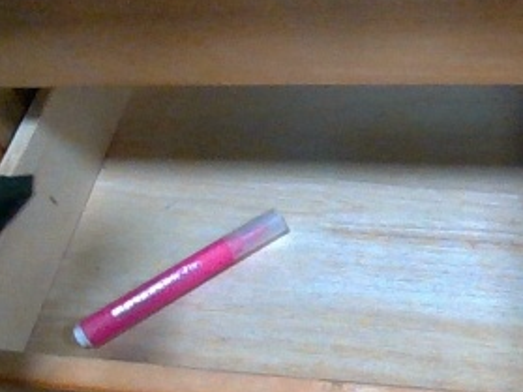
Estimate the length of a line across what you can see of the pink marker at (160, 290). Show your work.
Actual size ≈ 13.2 cm
Edges: (75, 342), (282, 218)
Size in the image = √((282 - 75)² + (342 - 218)²) = 241 px
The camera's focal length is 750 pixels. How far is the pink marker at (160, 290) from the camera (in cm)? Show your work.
Distance = focal length × actual size / size in the image = 750 × 13.2 / 241 = 41.1 cm
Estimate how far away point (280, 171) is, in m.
0.449
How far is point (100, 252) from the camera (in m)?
0.440
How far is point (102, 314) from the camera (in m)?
0.404
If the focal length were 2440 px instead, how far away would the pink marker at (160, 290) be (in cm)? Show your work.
Distance = focal length × actual size / size in the image = 2440 × 13.2 / 241 = 133.6 cm
